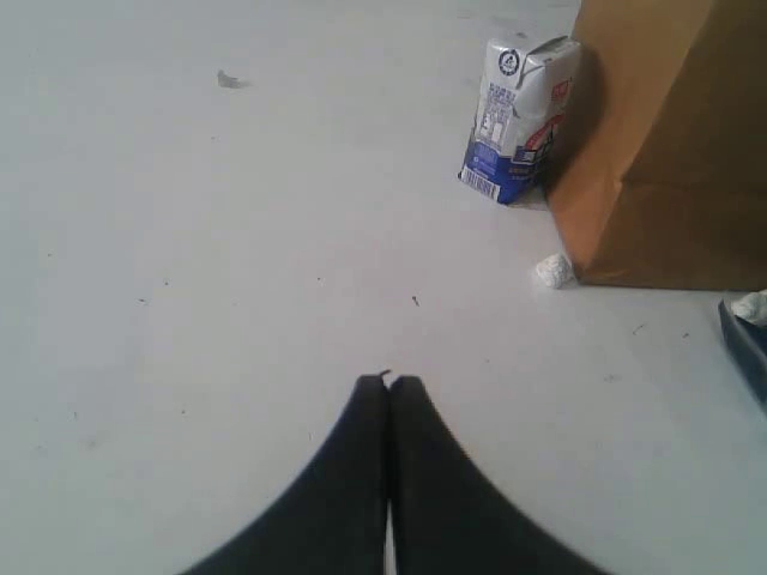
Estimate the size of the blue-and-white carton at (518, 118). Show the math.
Real span ≈ 10.4 cm
Edge pixels: (501, 201), (535, 42)
Span in the image = sqrt((535 - 501)^2 + (201 - 42)^2) = 163 px
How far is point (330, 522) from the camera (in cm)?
6.9
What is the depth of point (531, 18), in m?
0.662
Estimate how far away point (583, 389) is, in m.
0.291
